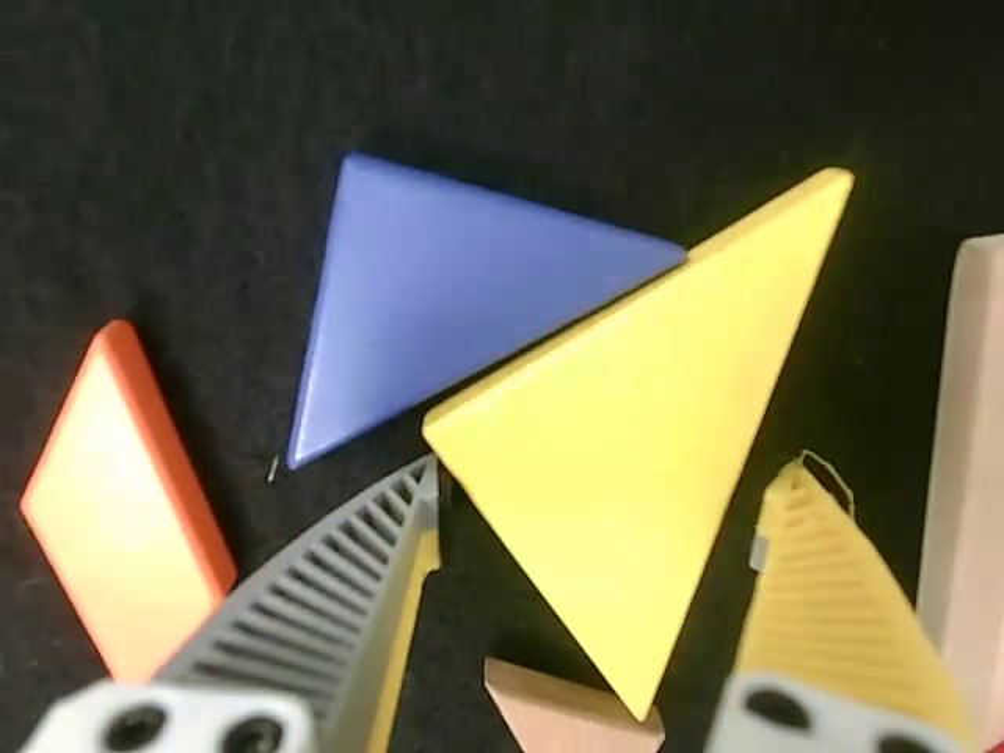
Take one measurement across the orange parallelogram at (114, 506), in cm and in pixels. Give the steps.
Actual span ≈ 2.8 cm
Edges: (38, 539), (195, 472)
Span in pixels = sqrt((195 - 38)^2 + (539 - 472)^2) = 171 px
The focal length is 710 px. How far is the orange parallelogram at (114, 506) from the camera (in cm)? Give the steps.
Distance = focal length * actual span / span in pixels = 710 * 2.8 / 171 = 11.6 cm
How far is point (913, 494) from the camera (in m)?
0.122
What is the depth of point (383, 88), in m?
0.102
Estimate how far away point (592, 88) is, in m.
0.102
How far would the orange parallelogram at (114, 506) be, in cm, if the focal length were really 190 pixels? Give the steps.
Distance = focal length * actual span / span in pixels = 190 * 2.8 / 171 = 3.1 cm
